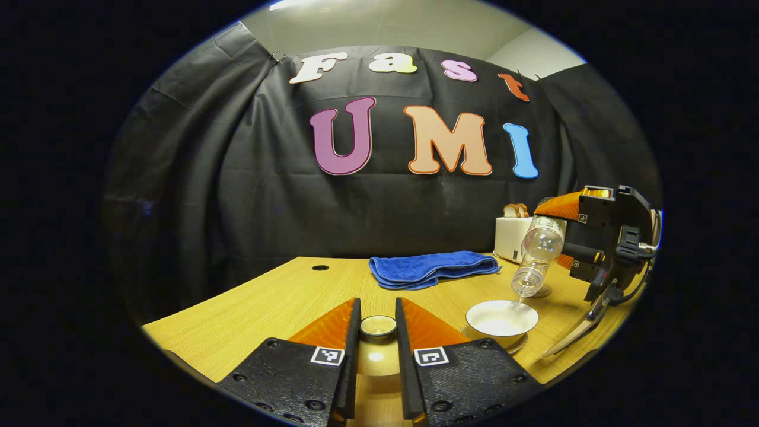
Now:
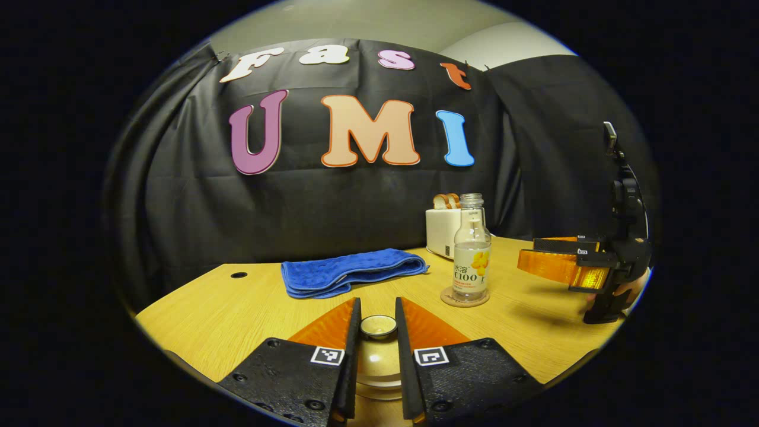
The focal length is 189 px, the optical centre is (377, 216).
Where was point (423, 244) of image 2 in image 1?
[491, 249]
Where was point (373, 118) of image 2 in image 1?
[451, 130]
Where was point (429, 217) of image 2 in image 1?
[499, 225]
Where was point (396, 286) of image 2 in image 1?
[474, 282]
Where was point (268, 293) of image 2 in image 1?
[359, 285]
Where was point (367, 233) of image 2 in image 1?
[444, 236]
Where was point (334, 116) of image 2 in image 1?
[417, 126]
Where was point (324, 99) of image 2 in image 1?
[406, 109]
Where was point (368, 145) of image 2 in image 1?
[448, 155]
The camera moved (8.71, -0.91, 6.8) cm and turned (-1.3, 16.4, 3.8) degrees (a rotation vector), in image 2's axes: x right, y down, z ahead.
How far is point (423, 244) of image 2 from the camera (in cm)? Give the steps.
Match in image 1: (491, 249)
Lens distortion: too large to triangulate
Depth by eye ≈ 69.9 cm
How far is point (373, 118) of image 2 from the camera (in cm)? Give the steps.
Match in image 1: (451, 130)
Lens distortion: too large to triangulate
Depth by eye ≈ 60.4 cm
